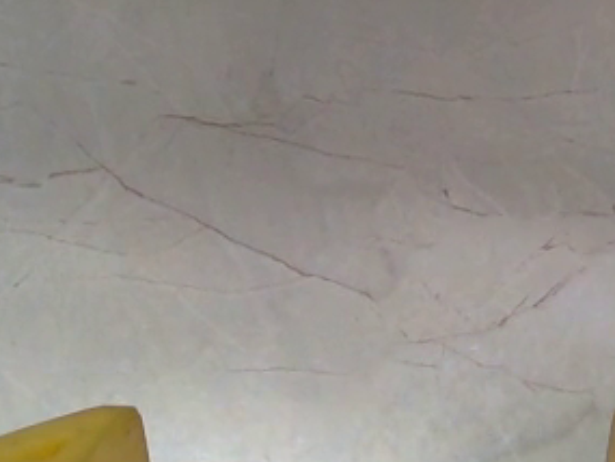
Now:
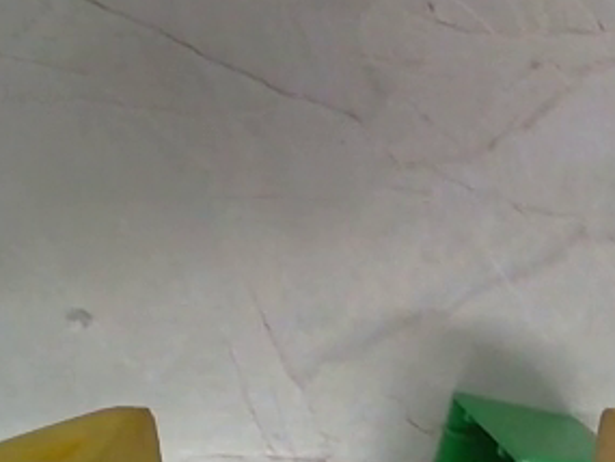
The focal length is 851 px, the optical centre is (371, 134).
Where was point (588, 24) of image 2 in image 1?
[601, 207]
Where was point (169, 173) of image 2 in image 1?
[194, 346]
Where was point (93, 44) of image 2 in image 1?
[130, 228]
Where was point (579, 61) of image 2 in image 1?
[591, 242]
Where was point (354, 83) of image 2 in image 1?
[370, 263]
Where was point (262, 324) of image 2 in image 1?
out of view
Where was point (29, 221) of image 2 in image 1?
[66, 387]
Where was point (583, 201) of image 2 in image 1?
[594, 378]
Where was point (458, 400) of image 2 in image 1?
out of view
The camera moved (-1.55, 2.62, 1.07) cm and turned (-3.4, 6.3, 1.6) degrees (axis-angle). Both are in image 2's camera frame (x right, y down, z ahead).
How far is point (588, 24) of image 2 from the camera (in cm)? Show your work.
In image 1: (601, 207)
Lens distortion: small
Without the rotation = (601, 207) rotated by (3.4, -6.3, -1.6) degrees = (504, 150)
Disparity in y = 150 - 24 = 126 px
Pixels from centre = 150 - 134 = 16 px
Depth = (focal length * move down - pixels from centre * move ahead) / disparity = (851 * 2.62 - 16 * 1.07) / 126 = (2229.62 - 17.12) / 126 = 2212.5 / 126 = 17.6 cm
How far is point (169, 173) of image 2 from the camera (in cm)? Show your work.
In image 1: (194, 346)
Lens distortion: small
Without the rotation = (194, 346) rotated by (3.4, -6.3, -1.6) degrees = (102, 305)
Disparity in y = 305 - 173 = 132 px
Pixels from centre = 305 - 134 = 171 px
Depth = (focal length * move down - pixels from centre * move ahead) / disparity = (851 * 2.62 - 171 * 1.07) / 132 = (2229.62 - 182.97) / 132 = 2046.65 / 132 = 15.5 cm
